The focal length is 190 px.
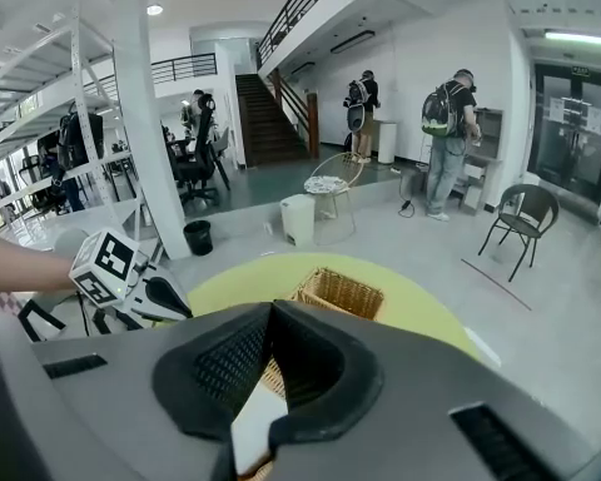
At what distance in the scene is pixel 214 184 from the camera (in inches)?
94.26

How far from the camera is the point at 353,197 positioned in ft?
7.261

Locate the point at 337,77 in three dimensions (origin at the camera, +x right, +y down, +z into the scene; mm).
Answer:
(997, -3780, 3450)

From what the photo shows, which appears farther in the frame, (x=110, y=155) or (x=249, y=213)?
(x=249, y=213)

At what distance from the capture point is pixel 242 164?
315.5cm

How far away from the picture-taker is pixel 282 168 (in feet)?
9.682

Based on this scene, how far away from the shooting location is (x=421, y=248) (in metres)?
1.633

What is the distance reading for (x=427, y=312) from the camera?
0.354m

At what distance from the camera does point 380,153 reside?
2998mm

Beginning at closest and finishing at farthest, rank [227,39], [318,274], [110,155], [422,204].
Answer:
[318,274] → [110,155] → [422,204] → [227,39]

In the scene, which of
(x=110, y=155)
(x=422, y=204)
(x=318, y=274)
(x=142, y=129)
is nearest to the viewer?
(x=318, y=274)

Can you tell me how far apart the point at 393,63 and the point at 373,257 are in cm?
332.4

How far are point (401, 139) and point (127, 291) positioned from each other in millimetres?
3896

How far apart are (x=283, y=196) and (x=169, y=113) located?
626.7 cm

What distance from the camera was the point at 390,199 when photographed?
2482 mm

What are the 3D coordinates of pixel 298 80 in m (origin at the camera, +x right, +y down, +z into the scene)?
(0.073, -4.981, 4.677)

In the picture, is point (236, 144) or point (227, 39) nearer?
point (236, 144)

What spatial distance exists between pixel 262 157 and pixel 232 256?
2337mm

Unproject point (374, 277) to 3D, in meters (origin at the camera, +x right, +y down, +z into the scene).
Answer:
(0.177, 0.090, 0.448)

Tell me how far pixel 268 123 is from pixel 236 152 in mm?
1345

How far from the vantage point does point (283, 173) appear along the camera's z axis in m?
2.682

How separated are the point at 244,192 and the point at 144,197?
45.10 inches

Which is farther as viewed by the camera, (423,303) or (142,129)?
(142,129)
